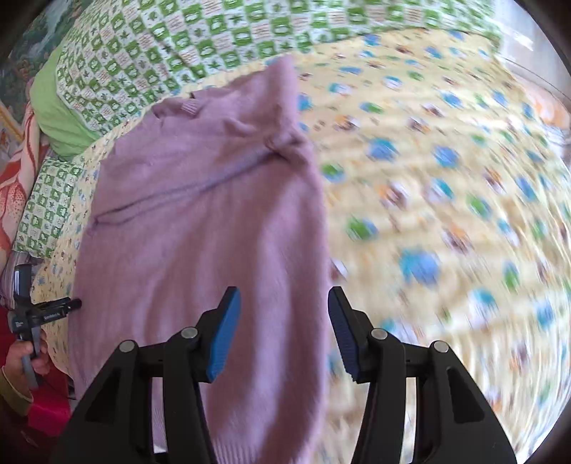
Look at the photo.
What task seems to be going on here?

Someone seems to be folding or spreading out a piece of purple cloth using hand-held grippers.

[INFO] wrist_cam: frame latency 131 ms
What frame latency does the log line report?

The log line reports a frame latency of 131 ms.

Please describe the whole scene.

A purple cloth lies partly folded on a bed covered with a cream sheet printed with colourful flowers. Green and white patterned fabric runs along the far side of the bed. Black gripper fingers show at the bottom, and a hand with another black device is at the left edge.

What's the distance from my viewpoint to the spot at (361, 157)? No need to be exact.

It's roughly 0.21 m from the lens.

Could you work out the distance between the spot near (200, 228) and the spot at (221, 389)? No need to be exact.

About 0.17 m.

I want to know how far the spot near (200, 228) is from the camera. No need to be exact.

Looks like 0.24 m.

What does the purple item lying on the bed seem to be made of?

It seems to be made of soft fabric.

